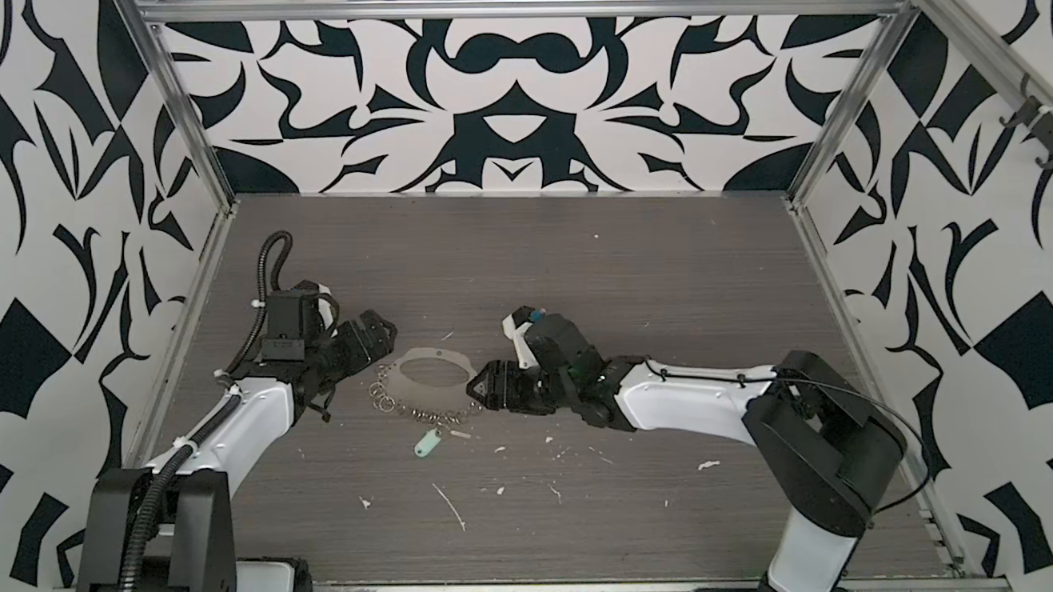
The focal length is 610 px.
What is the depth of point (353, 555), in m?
0.82
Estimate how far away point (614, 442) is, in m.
0.91
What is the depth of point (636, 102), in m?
1.12
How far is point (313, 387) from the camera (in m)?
0.70
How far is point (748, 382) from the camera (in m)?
0.54
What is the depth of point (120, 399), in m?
0.93
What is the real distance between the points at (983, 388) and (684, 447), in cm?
37.9
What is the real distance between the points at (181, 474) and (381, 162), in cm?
83.1
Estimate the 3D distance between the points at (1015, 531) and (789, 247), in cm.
56.7
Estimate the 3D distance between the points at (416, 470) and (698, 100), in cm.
80.9
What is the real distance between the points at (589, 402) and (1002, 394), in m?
0.55
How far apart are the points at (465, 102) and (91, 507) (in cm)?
85.9
